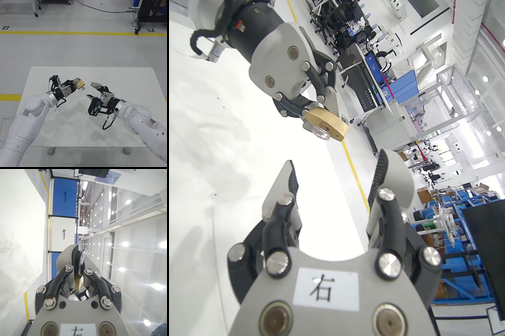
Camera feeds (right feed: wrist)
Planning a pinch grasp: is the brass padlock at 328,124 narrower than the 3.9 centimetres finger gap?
yes
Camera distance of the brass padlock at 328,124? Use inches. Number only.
6.5
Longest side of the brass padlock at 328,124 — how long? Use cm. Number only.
5.0
